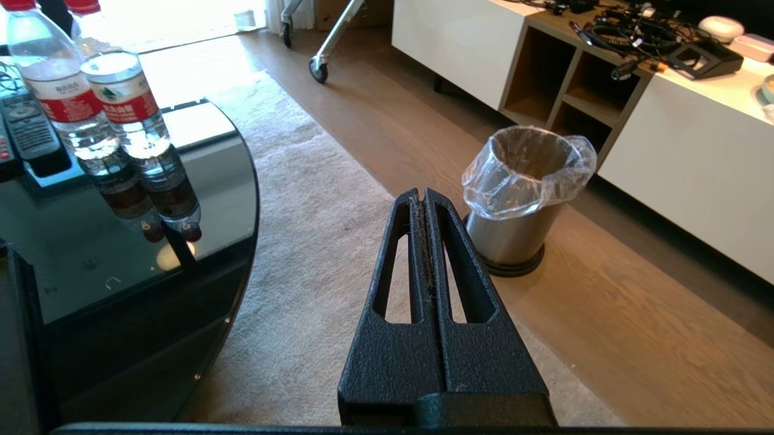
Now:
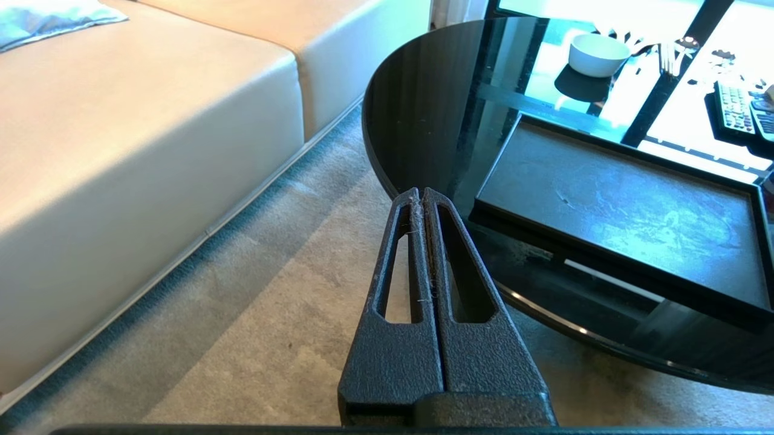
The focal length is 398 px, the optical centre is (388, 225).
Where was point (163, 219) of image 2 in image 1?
out of view
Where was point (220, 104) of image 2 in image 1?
out of view
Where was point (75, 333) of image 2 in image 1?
out of view
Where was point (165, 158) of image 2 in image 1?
out of view
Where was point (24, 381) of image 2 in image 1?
out of view
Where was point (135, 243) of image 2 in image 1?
out of view
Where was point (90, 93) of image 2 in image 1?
out of view
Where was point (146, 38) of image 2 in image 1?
out of view
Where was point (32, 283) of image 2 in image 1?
out of view
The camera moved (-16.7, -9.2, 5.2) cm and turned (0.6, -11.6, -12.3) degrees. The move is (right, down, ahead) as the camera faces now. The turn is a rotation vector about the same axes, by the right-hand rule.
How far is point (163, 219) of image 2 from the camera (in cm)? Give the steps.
Same point in image 1: out of view, so can't triangulate
Depth by eye: about 73.0 cm
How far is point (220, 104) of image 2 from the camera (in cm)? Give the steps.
Same point in image 1: out of view, so can't triangulate
Depth by eye: about 74.8 cm
